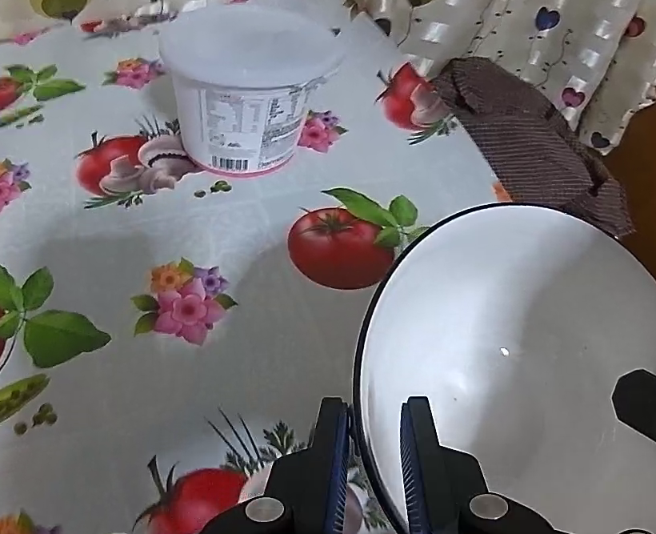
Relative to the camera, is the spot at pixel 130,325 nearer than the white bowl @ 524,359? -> no
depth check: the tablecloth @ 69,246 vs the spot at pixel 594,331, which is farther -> I'd go with the tablecloth @ 69,246.
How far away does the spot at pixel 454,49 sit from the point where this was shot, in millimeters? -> Around 622 mm.
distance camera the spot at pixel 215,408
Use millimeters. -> Around 237 mm.
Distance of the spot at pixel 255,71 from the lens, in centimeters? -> About 27.0 cm.
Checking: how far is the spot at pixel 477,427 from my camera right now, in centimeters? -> The spot at pixel 477,427 sits about 16.2 cm away.
